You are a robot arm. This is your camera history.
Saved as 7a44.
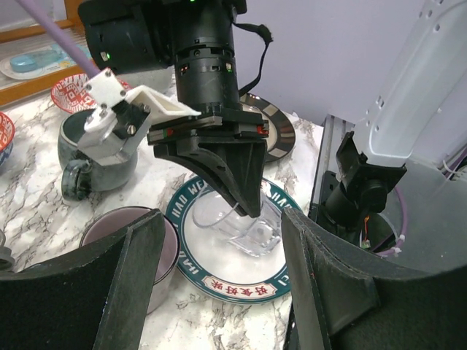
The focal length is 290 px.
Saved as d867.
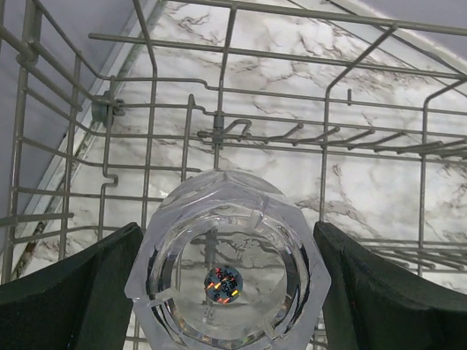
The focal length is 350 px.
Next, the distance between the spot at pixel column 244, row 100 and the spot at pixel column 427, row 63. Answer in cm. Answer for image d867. approximately 23.2 cm
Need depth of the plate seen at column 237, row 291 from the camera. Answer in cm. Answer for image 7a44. approximately 32.4 cm
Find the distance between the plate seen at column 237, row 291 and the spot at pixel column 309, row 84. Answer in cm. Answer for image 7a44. approximately 49.7 cm
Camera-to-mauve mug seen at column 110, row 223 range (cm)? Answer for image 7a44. approximately 28.3 cm
